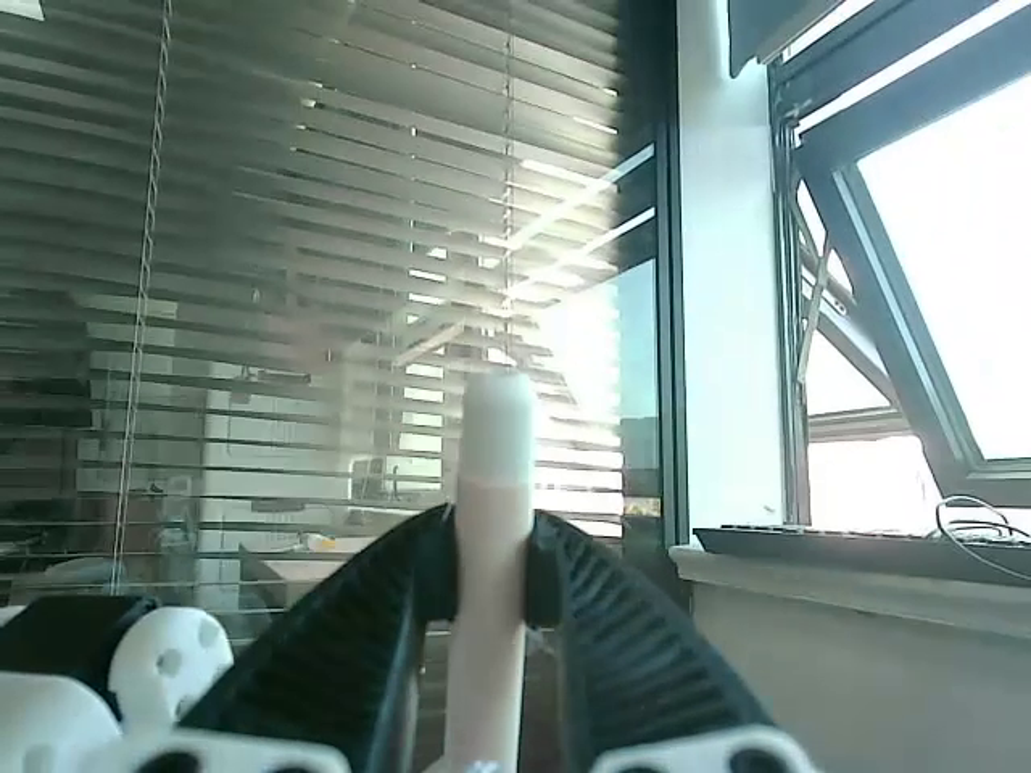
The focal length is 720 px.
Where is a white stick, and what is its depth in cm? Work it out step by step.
Pixel: (493, 533)
Endpoints: (457, 571), (523, 574)
Size in pixels = √((523 - 457)² + (574 - 571)²) = 66 px
Actual size ≈ 1.1 cm
Distance from the camera = focal length · actual size / size in pixels = 720 · 1.1 / 66 = 12.0 cm
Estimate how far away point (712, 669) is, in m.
0.090
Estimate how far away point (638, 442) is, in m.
0.775
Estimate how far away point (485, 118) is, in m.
0.735
